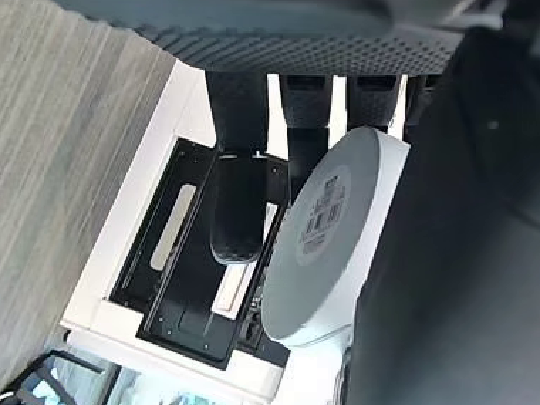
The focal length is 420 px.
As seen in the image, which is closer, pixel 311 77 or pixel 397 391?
pixel 397 391

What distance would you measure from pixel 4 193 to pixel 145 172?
0.437 meters

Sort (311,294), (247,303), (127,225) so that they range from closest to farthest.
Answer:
(311,294)
(247,303)
(127,225)

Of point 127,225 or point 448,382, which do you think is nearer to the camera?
point 448,382

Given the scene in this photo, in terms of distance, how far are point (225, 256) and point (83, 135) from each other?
1.190 meters

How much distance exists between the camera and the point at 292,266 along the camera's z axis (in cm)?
12.3

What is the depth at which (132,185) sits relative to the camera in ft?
4.765

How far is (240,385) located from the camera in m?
1.300

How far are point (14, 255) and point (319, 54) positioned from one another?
1.253 metres

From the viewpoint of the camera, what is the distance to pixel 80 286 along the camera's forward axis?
4.730 feet

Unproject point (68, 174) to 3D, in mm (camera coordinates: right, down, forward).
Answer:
(-526, -77, 1229)

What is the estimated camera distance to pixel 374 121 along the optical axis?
0.471 feet

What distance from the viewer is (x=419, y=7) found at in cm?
4.9

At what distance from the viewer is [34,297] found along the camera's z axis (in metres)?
1.286

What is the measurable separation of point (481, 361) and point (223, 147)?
11.8 centimetres

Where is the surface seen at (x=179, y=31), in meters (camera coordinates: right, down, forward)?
(-0.015, -0.030, 0.077)

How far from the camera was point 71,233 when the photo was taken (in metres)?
1.332

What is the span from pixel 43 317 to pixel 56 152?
0.508 m

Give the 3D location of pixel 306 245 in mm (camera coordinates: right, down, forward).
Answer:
(11, 12, 120)

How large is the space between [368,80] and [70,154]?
121.2 cm

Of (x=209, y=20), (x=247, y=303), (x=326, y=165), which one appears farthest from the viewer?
(x=247, y=303)

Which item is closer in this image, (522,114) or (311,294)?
(522,114)

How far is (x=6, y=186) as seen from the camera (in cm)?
106.7
